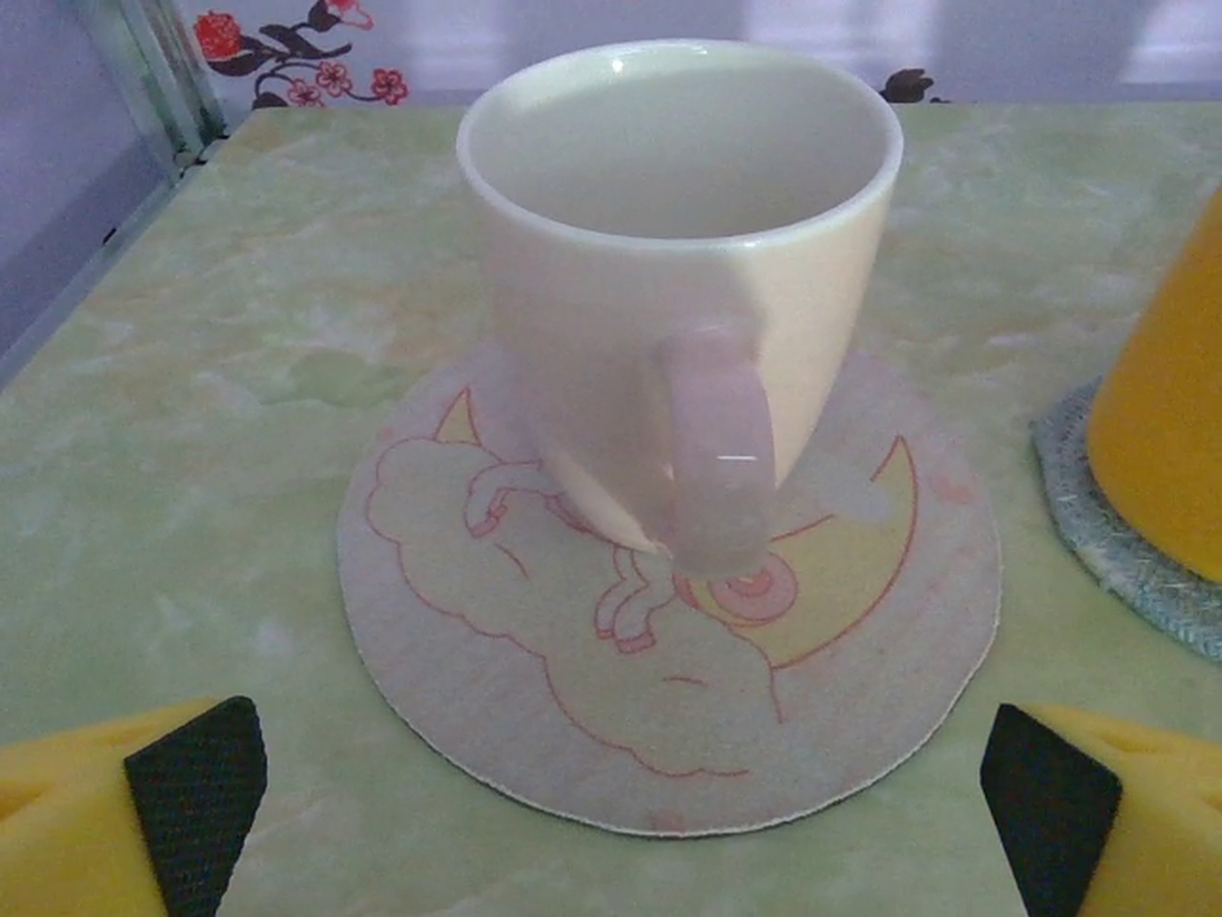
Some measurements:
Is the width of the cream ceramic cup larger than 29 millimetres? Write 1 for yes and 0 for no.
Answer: 1
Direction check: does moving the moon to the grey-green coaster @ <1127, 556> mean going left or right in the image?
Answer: right
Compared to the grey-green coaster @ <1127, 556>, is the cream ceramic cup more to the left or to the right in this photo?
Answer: left
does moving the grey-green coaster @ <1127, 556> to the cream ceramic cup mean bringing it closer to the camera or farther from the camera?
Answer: closer
